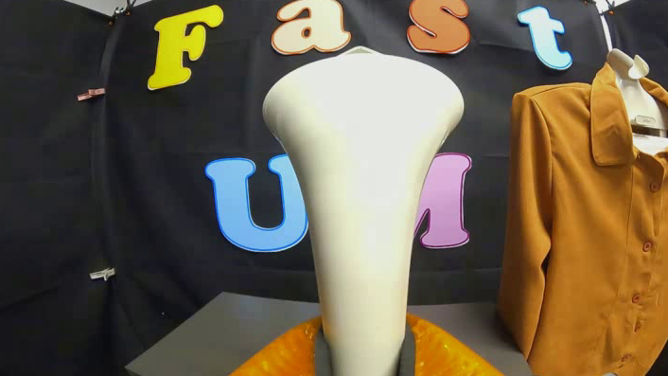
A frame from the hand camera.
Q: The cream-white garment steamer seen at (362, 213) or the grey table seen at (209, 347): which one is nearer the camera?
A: That would be the cream-white garment steamer.
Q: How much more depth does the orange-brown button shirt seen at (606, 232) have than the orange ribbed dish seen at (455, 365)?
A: 20.0 cm, approximately.
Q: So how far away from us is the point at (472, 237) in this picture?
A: I'd estimate 85.9 cm.
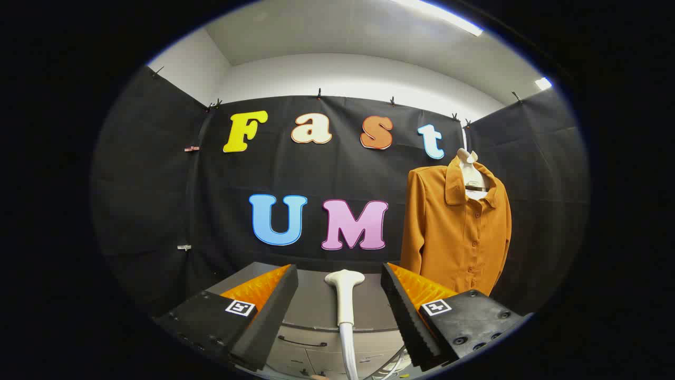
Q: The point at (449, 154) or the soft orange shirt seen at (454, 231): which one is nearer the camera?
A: That would be the soft orange shirt seen at (454, 231).
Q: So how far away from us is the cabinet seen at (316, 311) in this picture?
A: I'd estimate 31.5 cm.
